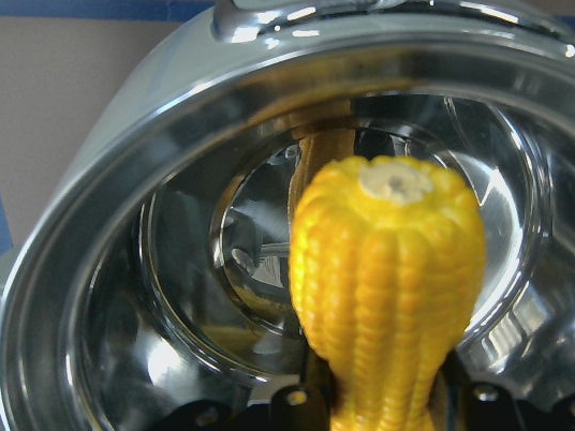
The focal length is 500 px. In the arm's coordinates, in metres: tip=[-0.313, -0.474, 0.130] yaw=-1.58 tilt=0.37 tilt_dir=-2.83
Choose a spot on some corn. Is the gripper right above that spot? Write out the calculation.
Corn: pixel (387, 258)
Spot straight below the gripper: (329, 173)
Gap right in the image ≈ -0.005 m (measured parallel to the ground, though from here the point appears right of the landing spot)
Gap up in the image ≈ 0.059 m (measured parallel to the ground, though from here the point appears below the landing spot)
Image right, in the arm's axes = (cos(yaw), sin(yaw)) = (cos(-1.58), sin(-1.58)) = (-0.009, -1.000)
Image up, in the arm's axes = (-sin(yaw), cos(yaw)) = (1.000, -0.009)
Move = gap right × image right + gap up × image up = -0.005 × (-0.009, -1.000) + 0.059 × (1.000, -0.009) = (0.059, 0.004) m
Target = tip + move = (-0.313, -0.474) + (0.059, 0.004) = (-0.254, -0.470) m
Distance to move = √(0.059² + 0.004²) = 0.059 m
Lined up (within 0.02 m)? 0.059 ≥ 0.02, so no
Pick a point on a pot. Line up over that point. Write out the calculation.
Pot: pixel (97, 238)
Spot straight below the gripper: (329, 173)
Gap right in the image ≈ -0.077 m
Gap up in the image ≈ 0.048 m (measured parallel to the ground, though from here the point appears below the landing spot)
Image right, in the arm's axes = (cos(yaw), sin(yaw)) = (cos(-1.58), sin(-1.58)) = (-0.009, -1.000)
Image up, in the arm's axes = (-sin(yaw), cos(yaw)) = (1.000, -0.009)
Move = gap right × image right + gap up × image up = -0.077 × (-0.009, -1.000) + 0.048 × (1.000, -0.009) = (0.049, 0.077) m
Target = tip + move = (-0.313, -0.474) + (0.049, 0.077) = (-0.264, -0.397) m
Distance to move = √(0.049² + 0.077²) = 0.091 m
Lined up to begin with (within 0.02 m)? 0.091 ≥ 0.02, so no
